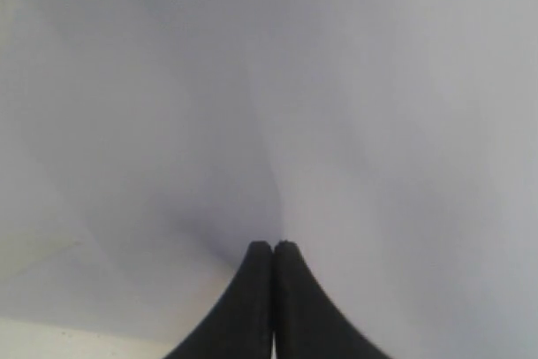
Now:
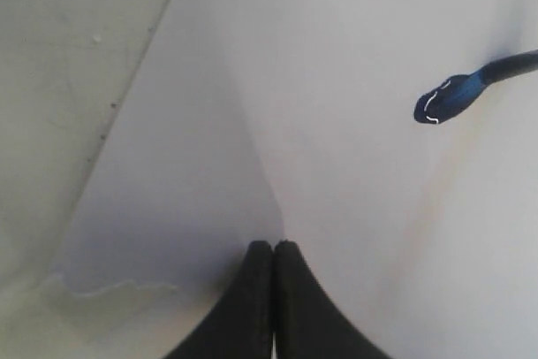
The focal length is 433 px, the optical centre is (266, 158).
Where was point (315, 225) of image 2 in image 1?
[252, 189]
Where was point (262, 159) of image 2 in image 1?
[180, 115]
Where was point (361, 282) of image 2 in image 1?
[315, 252]
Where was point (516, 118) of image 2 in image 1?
[520, 76]
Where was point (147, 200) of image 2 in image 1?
[44, 153]
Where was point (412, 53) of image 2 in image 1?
out of view
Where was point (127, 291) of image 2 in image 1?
[31, 244]
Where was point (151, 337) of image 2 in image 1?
[62, 292]
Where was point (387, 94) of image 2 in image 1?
[336, 46]
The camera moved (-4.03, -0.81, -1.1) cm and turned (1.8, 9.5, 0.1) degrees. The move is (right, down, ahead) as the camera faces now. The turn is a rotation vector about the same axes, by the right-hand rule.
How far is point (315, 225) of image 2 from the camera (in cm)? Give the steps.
Same point in image 1: (252, 189)
Lens distortion: small
Corrected for the turn = (252, 189) rotated by (-1.8, -9.5, -0.1) degrees = (179, 204)
Shift in x = 179 - 315 = -136 px
Pixels from centre = 179 - 266 = -87 px
Depth = (focal length × move right - pixels from centre × move ahead) / shift = (433 × (-4.03) - (-87) × (-1.1)) / (-136) = (-1744.99 - 95.7) / (-136) = -1840.69 / (-136) = 13.5 cm
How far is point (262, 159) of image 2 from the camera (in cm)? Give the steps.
Same point in image 1: (180, 115)
Lens distortion: small
Corrected for the turn = (180, 115) rotated by (-1.8, -9.5, -0.1) degrees = (102, 127)
Shift in x = 102 - 262 = -160 px
Pixels from centre = 102 - 266 = -164 px
Depth = (focal length × move right - pixels from centre × move ahead) / shift = (433 × (-4.03) - (-164) × (-1.1)) / (-160) = (-1744.99 - 180.4) / (-160) = -1925.39 / (-160) = 12.0 cm
